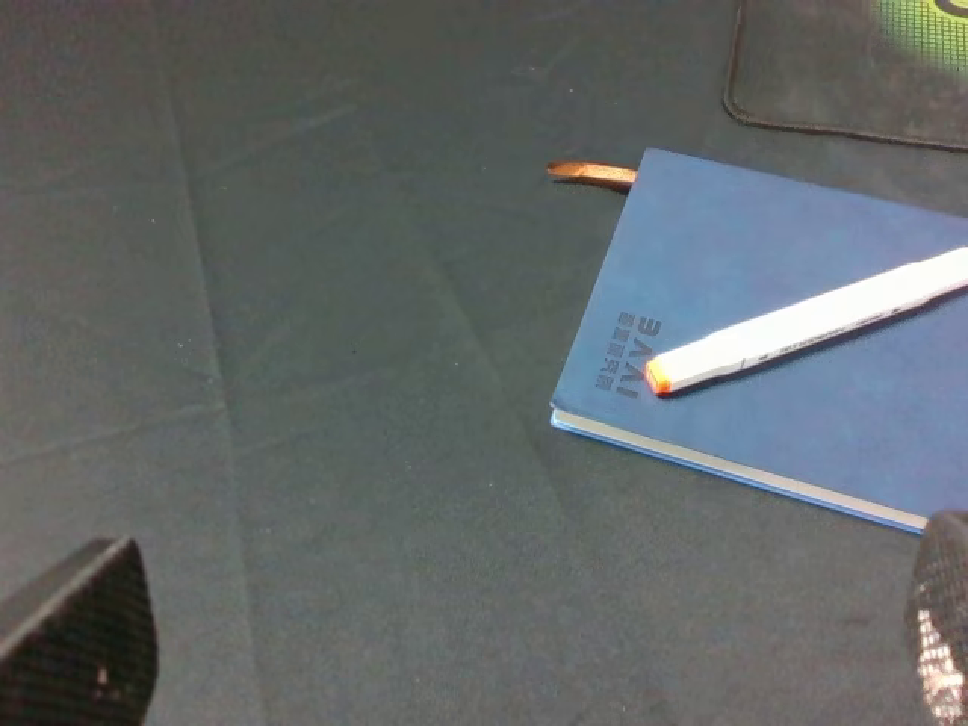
Along the approach direction, how far is the notebook at pixel [852, 427] past the fingertips?
[A] 23.1 cm
[B] 12.7 cm
[A]
Please say whether the notebook at pixel [852, 427] lies to the right of the robot's hand.
[A] No
[B] Yes
[B]
